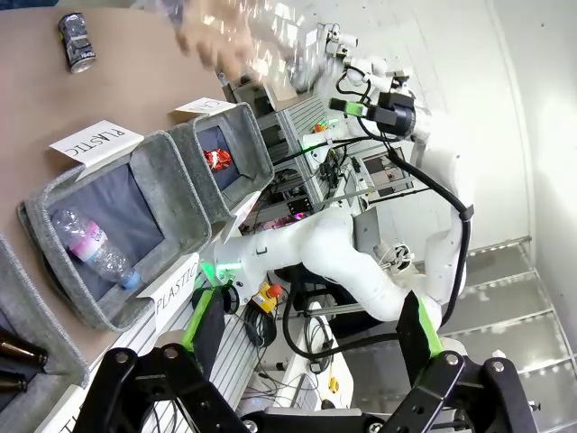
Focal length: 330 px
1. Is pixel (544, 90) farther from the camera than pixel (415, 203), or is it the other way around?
Pixel (415, 203)
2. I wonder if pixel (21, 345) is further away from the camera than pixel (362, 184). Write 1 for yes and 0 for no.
0
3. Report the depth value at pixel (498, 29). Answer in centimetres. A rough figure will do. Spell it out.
Two hundred three centimetres
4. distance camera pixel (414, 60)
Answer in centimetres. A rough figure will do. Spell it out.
Two hundred forty-four centimetres
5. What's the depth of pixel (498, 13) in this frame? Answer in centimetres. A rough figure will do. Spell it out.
One hundred ninety-five centimetres
